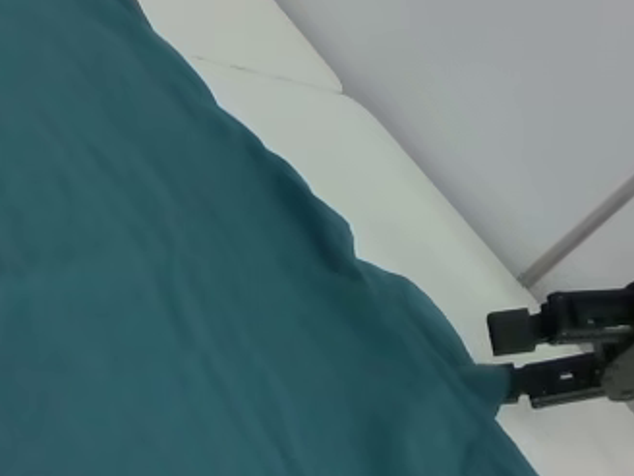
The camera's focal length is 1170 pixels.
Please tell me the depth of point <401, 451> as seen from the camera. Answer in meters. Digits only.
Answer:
0.47
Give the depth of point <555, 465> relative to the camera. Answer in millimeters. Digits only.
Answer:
617
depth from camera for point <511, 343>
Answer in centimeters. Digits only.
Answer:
57
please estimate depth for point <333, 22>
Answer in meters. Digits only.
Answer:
0.89
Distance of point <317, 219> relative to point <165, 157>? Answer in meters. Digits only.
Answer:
0.10
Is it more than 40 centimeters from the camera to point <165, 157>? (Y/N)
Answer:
Y
